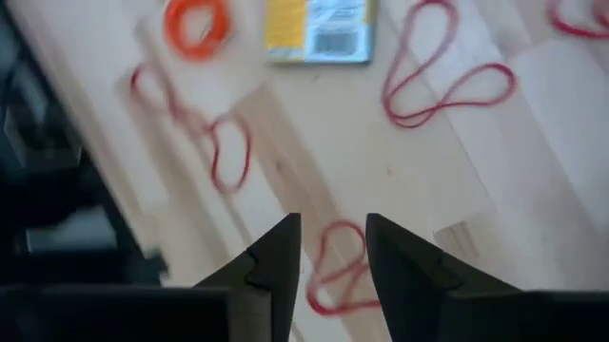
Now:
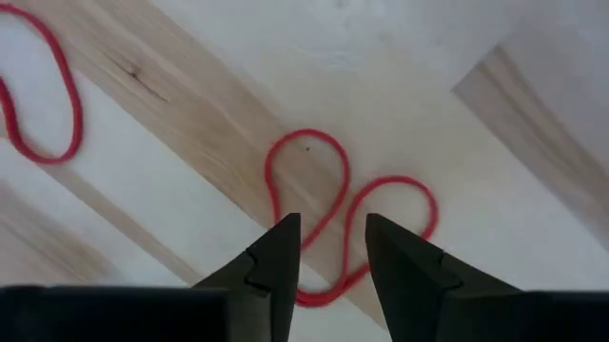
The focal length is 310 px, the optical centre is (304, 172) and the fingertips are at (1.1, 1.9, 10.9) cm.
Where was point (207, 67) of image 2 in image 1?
[313, 176]
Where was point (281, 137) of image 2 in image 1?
[336, 221]
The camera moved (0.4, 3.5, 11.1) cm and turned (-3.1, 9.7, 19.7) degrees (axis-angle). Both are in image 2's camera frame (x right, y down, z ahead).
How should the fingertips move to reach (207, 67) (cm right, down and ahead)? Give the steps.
Match in image 1: (313, 176)
Lens distortion: small
Without the rotation = (313, 176) rotated by (3.1, -9.7, -19.7) degrees = (259, 165)
Disparity in y = 165 - 67 = 98 px
Pixels from centre = 165 - 172 = -7 px
Depth = (focal length · move down - pixels from centre · move ahead) / disparity = (310 · 3.5 - (-7) · 11.1) / 98 = (1085 - (-77.7)) / 98 = 1162.7 / 98 = 11.9 cm
Right of the camera = (x - centre x) · depth / focal length = (207 - 304) · 11.9 / 310 = -3.7 cm
Down from the camera = (y - centre y) · depth / focal length = (67 - 172) · 11.9 / 310 = -4.0 cm
Offset = (right, down, depth) - fingertips = (-3.7, -4.0, 11.9) - (1.1, 1.9, 10.9) = (-4.8, -5.9, 1.0) cm
Between the fingers? no
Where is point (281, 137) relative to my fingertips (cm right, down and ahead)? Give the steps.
Match in image 1: (336, 221)
Lens distortion: small
Without the rotation = (336, 221) rotated by (3.1, -9.7, -19.7) degrees = (296, 199)
Disparity in y = 199 - 137 = 62 px
Pixels from centre = 199 - 172 = 27 px
Depth = (focal length · move down - pixels from centre · move ahead) / disparity = (310 · 3.5 - 27 · 11.1) / 62 = (1085 - 299.7) / 62 = 785.3 / 62 = 12.7 cm
Right of the camera = (x - centre x) · depth / focal length = (281 - 304) · 12.7 / 310 = -0.9 cm
Down from the camera = (y - centre y) · depth / focal length = (137 - 172) · 12.7 / 310 = -1.4 cm
Offset = (right, down, depth) - fingertips = (-0.9, -1.4, 12.7) - (1.1, 1.9, 10.9) = (-2.0, -3.3, 1.8) cm
Between the fingers? no
